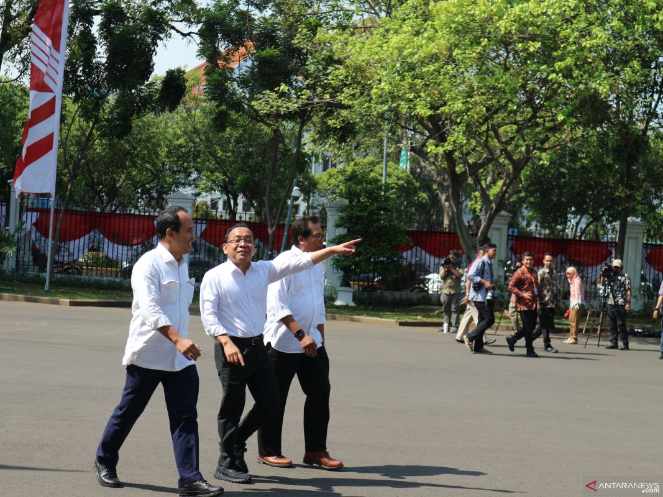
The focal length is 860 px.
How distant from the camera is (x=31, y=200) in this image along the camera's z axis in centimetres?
2593

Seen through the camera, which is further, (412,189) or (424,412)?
(412,189)

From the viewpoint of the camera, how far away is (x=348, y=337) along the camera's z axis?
15986 mm

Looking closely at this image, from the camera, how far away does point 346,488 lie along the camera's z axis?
552cm

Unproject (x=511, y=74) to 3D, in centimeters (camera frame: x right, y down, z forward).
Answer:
(385, -373, 1849)

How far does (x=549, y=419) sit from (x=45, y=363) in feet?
19.6

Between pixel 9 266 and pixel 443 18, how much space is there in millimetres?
14657

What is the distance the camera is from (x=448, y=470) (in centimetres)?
609

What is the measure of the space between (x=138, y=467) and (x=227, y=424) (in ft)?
2.31

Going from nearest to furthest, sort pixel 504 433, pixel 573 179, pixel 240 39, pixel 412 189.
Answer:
1. pixel 504 433
2. pixel 240 39
3. pixel 573 179
4. pixel 412 189

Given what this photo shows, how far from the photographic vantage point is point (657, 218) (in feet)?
97.7

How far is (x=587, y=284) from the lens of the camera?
25865 mm

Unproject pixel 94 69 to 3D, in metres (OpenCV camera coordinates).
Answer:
(-7.00, -5.27, 25.37)

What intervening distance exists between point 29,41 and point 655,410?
2144 cm

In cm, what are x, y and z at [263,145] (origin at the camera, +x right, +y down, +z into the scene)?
(-331, -506, 4211)

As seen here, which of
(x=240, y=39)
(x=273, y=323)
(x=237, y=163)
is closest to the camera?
(x=273, y=323)

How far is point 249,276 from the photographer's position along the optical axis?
18.8ft

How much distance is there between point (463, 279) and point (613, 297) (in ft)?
17.1

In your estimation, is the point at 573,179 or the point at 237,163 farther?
the point at 237,163

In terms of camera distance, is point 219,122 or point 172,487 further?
point 219,122

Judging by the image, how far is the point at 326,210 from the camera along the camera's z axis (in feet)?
83.4

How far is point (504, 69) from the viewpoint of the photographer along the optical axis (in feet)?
62.0

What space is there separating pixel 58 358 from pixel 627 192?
1815cm
